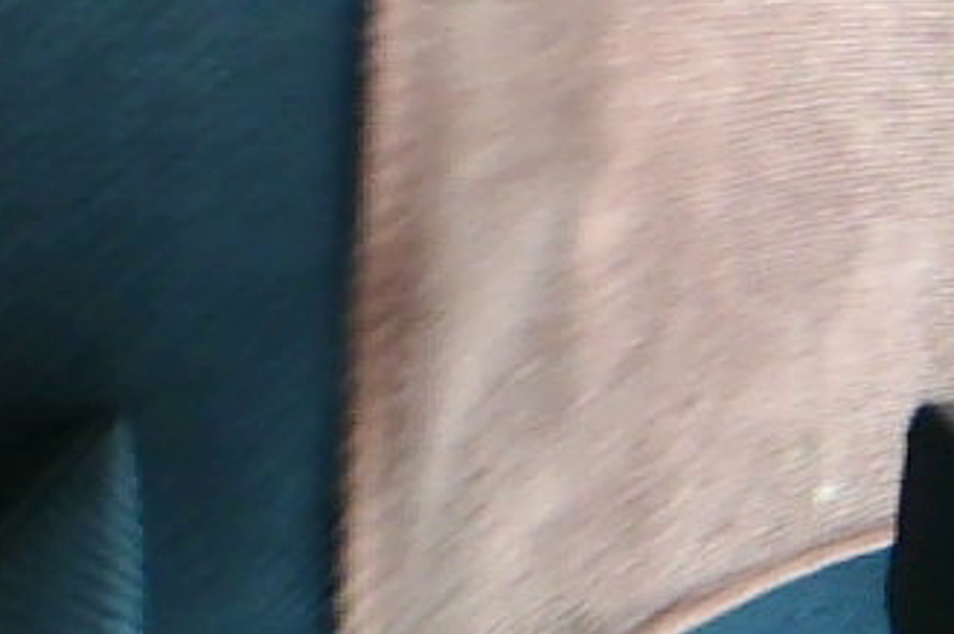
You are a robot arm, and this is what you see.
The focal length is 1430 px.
What's the approach distance from the fingertips to the towel located at column 810, row 82 in cm? A rough figure will do. Number only.
7
Please report the left/right offset of the towel located at column 810, row 82 from the gripper. Answer in cm. A rough figure will do. Number only. Count right as positive.
+4
